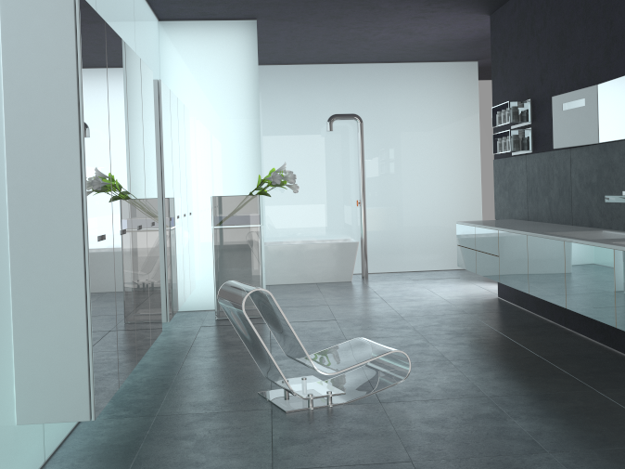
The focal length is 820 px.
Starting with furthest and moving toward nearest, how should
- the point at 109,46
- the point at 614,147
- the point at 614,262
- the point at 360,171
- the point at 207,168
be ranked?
the point at 360,171, the point at 207,168, the point at 614,147, the point at 614,262, the point at 109,46

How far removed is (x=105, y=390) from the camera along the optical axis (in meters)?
4.64

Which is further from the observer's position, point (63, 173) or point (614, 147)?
point (614, 147)

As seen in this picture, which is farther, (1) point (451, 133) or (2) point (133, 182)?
(1) point (451, 133)

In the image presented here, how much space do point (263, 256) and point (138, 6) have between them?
3.57 metres

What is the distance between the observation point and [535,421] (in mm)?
5243

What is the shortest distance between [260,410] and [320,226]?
9054 millimetres

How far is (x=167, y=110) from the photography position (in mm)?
7933

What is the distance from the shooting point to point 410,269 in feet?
48.7

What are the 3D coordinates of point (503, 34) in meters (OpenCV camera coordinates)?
(2.43, -2.53, 10.25)

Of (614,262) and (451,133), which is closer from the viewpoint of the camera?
(614,262)

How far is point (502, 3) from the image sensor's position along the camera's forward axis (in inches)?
398

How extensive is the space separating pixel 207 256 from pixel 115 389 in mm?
5908

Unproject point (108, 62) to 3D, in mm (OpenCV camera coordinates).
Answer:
(-1234, -1043, 5016)

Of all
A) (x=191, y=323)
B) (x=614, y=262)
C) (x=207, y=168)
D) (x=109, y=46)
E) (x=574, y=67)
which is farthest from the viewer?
(x=207, y=168)

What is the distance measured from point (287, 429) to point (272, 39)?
8.03 metres

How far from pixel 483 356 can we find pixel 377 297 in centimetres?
425

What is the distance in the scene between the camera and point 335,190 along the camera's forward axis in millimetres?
14701

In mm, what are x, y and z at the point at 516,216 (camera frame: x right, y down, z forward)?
(2506, -215, 9977)

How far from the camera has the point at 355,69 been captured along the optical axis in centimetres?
1461

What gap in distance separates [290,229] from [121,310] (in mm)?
9520

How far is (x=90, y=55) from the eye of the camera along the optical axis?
4.49 metres

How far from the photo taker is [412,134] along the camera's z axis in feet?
48.3
